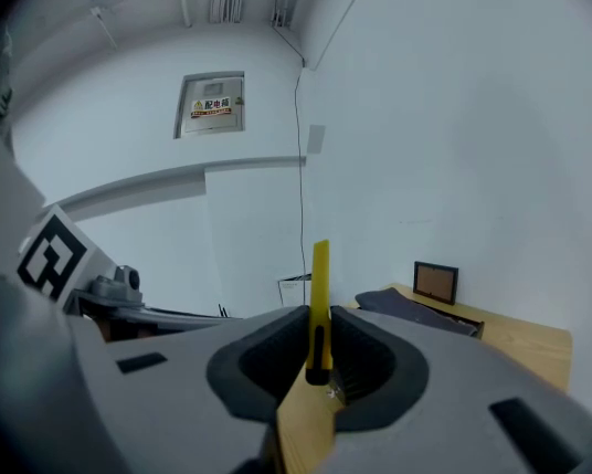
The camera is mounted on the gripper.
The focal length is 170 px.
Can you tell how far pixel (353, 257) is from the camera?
83.5 cm

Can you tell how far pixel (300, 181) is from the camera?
106.9 cm

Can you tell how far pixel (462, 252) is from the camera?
31.7 cm

